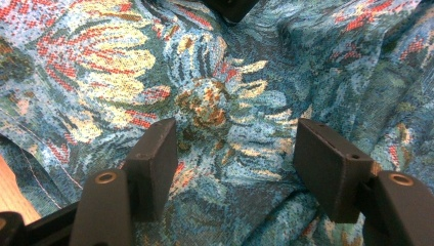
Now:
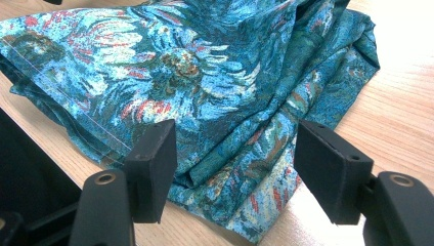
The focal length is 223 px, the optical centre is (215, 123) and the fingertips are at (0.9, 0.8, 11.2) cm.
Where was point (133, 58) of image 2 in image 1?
[140, 97]
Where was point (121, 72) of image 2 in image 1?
[121, 117]
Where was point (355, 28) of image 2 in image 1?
out of view
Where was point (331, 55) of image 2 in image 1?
[429, 102]
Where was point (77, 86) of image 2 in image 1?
[51, 122]
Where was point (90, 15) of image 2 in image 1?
[78, 10]
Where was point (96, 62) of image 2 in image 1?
[82, 92]
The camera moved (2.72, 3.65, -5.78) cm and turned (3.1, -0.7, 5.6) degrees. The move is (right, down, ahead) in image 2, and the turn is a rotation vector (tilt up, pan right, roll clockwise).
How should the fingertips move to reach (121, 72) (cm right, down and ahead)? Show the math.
Match in image 1: (121, 117)
Lens distortion: small
Corrected for the turn = (121, 117) rotated by (-3.1, 0.7, -5.6) degrees = (125, 138)
Parallax in y = 138 - 72 = 66 px
Pixels from centre = 138 - 123 = 15 px
Depth = (focal length * move down - pixels from centre * move ahead) / parallax = (223 * 3.65 - 15 * (-5.78)) / 66 = (813.95 - (-86.7)) / 66 = 900.65 / 66 = 13.6 cm
Right of the camera = (x - centre x) * depth / focal length = (121 - 215) * 13.6 / 223 = -5.7 cm
Down from the camera = (y - centre y) * depth / focal length = (72 - 123) * 13.6 / 223 = -3.1 cm
From the fingertips = (right, down, depth) - fingertips = (-5.7, -3.1, 13.6) - (0.9, 0.8, 11.2) = (-6.6, -3.9, 2.4) cm
Between the fingers? no
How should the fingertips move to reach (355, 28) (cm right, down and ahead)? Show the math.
Match in image 1: out of view, so can't triangulate
Estimated depth ~ 18.0 cm
Right of the camera ~ 11.4 cm
Down from the camera ~ -7.8 cm
From the fingertips = (right, down, depth) - fingertips = (11.4, -7.8, 18.0) - (0.9, 0.8, 11.2) = (10.5, -8.6, 6.8) cm
Between the fingers? no
